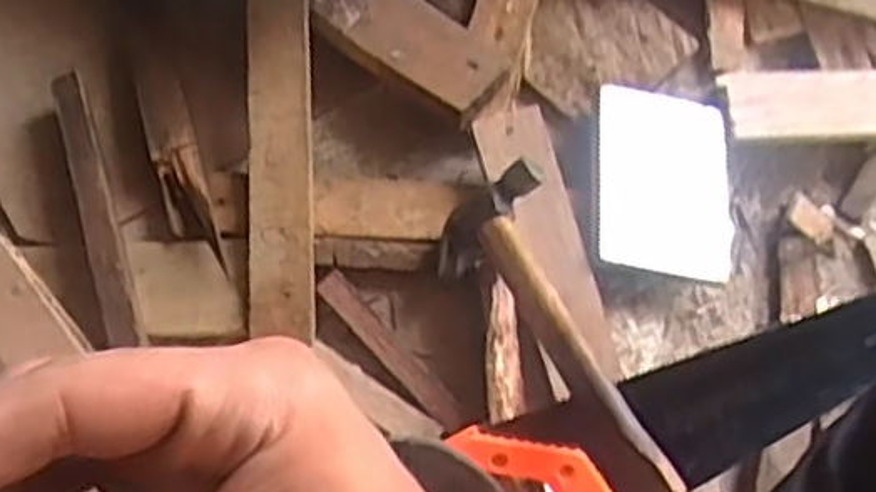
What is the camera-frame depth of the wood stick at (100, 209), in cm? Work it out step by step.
Edges: (62, 75), (128, 345)
Physical size across the line of sight: about 20.0 cm
Size in pixels = sqrt((128 - 62)^2 + (345 - 75)^2) = 278 px
Focal length: about 1040 px
Depth = focal length * physical size / size in pixels = 1040 * 20.0 / 278 = 74.8 cm
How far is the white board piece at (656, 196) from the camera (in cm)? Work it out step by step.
Edges: (664, 94), (664, 275)
Physical size across the line of sight: about 13.0 cm
Size in pixels = 275 - 94 = 181 px
Depth = focal length * physical size / size in pixels = 1040 * 13.0 / 181 = 74.7 cm
